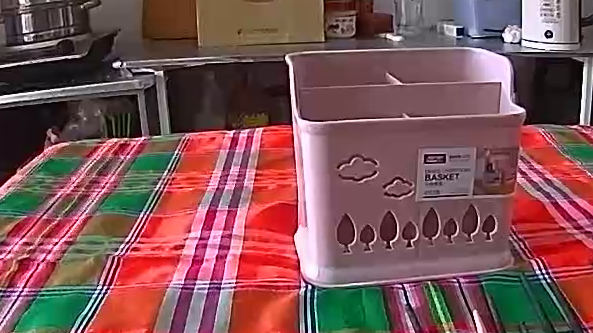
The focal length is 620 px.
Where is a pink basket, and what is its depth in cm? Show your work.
Pixel: (405, 171)
Edge pixels: (296, 169), (519, 159)
Apparent size = √((519 − 296)² + (169 − 159)²) = 223 px
True size ≈ 14.5 cm
Distance = focal length × true size ÷ apparent size = 620 × 14.5 ÷ 223 = 40.3 cm
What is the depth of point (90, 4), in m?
1.402
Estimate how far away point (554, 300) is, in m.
0.368
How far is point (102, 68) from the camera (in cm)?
133.5
